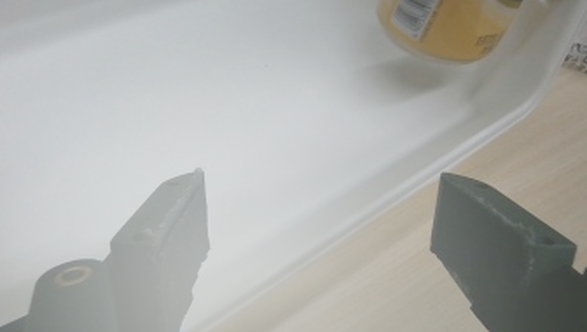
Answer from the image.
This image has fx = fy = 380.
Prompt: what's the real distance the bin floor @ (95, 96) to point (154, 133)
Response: 4 cm

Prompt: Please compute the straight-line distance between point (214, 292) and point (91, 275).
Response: 9 cm

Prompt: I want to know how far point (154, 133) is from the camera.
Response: 18 cm

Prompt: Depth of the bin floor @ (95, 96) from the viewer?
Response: 19 cm

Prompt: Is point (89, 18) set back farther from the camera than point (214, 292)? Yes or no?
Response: Yes

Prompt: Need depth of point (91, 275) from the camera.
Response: 7 cm

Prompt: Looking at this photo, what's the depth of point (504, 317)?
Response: 7 cm

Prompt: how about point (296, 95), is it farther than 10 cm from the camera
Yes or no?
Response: Yes

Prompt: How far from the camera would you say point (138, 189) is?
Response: 17 cm

